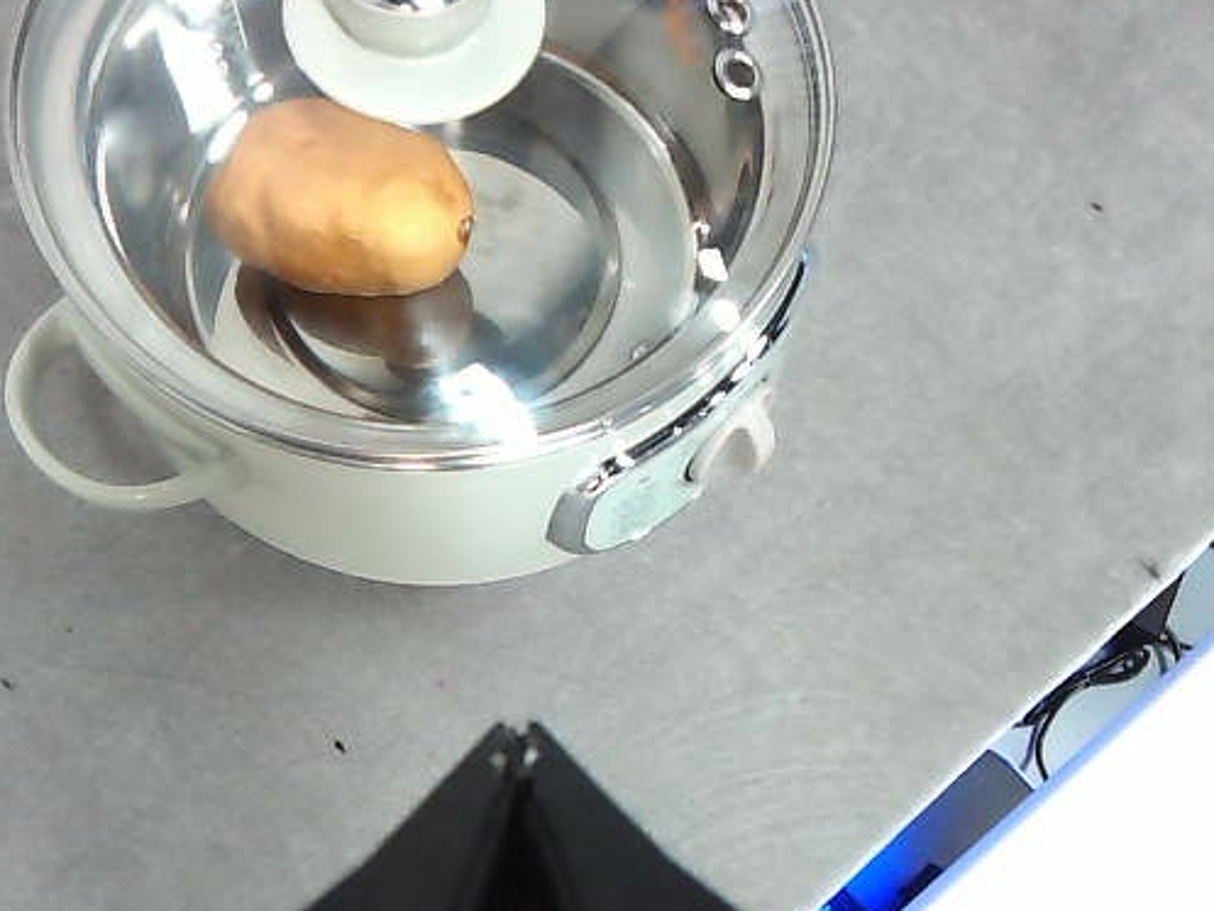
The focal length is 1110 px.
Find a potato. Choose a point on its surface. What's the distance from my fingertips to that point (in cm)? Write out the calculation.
Where the fingertips would meet: at (515, 760), depth ~ 13.3 cm
Potato: at (333, 199), depth ~ 33.4 cm
Forward = object depth - fingertip depth = 33.4 - 13.3 = 20.1 cm
Right of the fingertips ~ -5.5 cm
Down from the fingertips ~ -12.9 cm
Distance = sqrt(forward**2 + right**2 + down**2) = sqrt(20.1**2 + (-5.5)**2 + (-12.9)**2) = 24.5 cm
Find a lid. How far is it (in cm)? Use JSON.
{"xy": [641, 145], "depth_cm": 41.8}
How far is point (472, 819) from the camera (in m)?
0.10
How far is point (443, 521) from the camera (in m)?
0.34
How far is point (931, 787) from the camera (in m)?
0.41
